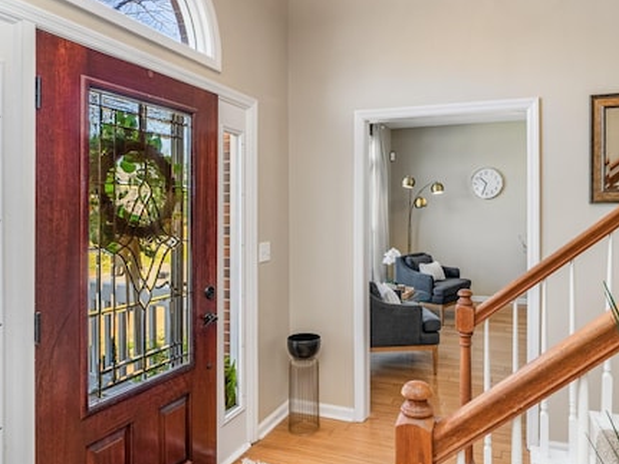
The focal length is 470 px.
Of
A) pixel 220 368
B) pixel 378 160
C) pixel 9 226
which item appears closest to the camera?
pixel 9 226

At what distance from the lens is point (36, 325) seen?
177 centimetres

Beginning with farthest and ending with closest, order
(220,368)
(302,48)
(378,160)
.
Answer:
(378,160) → (302,48) → (220,368)

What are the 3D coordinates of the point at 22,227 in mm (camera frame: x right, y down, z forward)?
(-963, -18, 1705)

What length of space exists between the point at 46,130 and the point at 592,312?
2797 mm

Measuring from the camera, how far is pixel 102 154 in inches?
78.7

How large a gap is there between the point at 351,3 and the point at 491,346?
362 cm

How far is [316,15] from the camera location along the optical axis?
10.7ft

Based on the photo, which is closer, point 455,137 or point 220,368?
point 220,368

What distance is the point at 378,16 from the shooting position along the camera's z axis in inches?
122

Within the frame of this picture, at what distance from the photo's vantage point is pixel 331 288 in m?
3.35

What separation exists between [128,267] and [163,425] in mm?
778

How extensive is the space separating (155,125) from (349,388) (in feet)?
7.09

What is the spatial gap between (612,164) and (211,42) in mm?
2347

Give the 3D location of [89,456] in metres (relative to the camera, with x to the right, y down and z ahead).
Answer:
(-0.84, 0.87, 1.98)

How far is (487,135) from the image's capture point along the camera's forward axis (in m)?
6.84

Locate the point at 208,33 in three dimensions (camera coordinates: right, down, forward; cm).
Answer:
(-54, -108, 258)

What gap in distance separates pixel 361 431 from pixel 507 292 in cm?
167

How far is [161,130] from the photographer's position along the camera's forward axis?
227cm

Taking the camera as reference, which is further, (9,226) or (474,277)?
(474,277)

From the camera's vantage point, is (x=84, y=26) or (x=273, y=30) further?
(x=273, y=30)

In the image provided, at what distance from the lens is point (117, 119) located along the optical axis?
205cm

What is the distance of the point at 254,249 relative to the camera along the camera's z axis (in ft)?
9.80
